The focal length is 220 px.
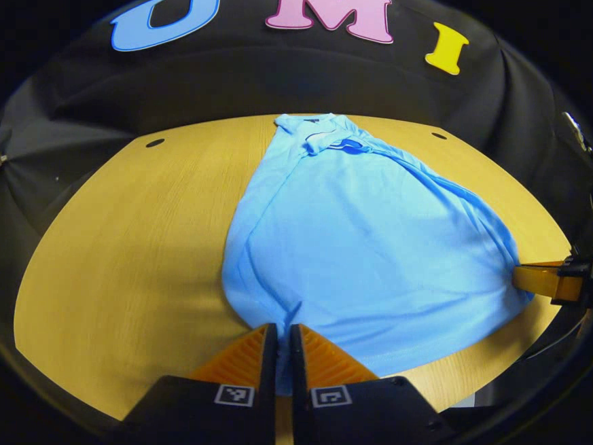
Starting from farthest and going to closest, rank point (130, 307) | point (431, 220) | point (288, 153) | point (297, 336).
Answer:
point (288, 153), point (431, 220), point (130, 307), point (297, 336)

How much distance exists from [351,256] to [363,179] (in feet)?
0.47

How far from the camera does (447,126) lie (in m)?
0.63

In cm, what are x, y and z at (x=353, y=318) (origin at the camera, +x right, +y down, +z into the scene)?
(4.2, 7.9, 14.2)

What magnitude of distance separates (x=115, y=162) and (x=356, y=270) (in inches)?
23.62

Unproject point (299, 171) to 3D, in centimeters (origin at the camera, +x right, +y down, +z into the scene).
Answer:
(0.5, -8.1, 30.0)

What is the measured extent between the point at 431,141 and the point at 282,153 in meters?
0.43

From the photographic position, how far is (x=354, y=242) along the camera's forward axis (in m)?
0.20

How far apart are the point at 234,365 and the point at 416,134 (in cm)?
67.8

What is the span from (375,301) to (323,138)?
1.020 ft

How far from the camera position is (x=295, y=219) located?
226 mm

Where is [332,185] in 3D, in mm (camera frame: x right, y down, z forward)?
(45, -54, 273)

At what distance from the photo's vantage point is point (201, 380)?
6.0 cm

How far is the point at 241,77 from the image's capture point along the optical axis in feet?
1.46

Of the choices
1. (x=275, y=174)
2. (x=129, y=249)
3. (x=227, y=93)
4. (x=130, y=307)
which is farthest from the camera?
(x=227, y=93)

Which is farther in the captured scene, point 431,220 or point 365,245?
point 431,220

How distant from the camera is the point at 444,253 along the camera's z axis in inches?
7.35

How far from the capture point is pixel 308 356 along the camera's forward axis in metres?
0.09

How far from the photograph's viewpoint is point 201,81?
1.385 feet

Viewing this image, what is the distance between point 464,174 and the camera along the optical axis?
1.118 feet

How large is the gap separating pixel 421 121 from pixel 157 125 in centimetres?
88.5

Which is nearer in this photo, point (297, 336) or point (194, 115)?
point (297, 336)

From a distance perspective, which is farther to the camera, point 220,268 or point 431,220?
point 431,220
